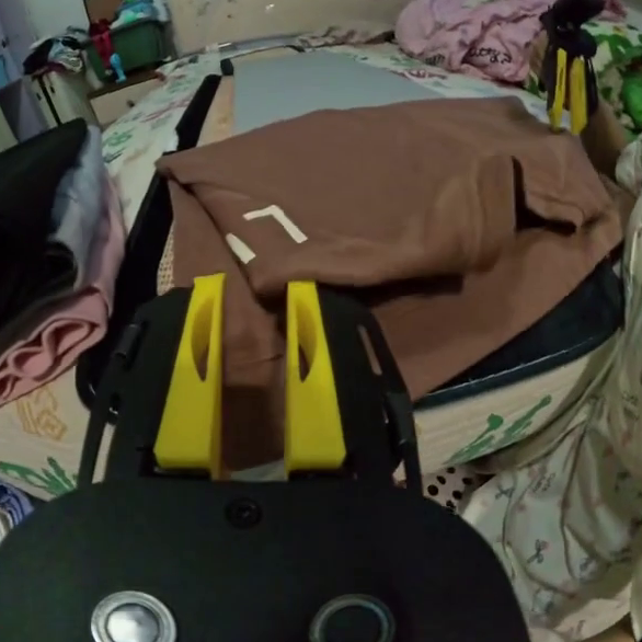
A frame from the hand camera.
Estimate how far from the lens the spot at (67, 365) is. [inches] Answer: 9.0
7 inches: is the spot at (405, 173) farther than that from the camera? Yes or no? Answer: Yes
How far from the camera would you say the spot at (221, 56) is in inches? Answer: 65.1
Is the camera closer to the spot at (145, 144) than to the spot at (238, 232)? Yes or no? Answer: No
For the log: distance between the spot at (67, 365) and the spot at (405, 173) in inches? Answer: 17.0
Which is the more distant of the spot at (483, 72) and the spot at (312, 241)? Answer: spot at (483, 72)
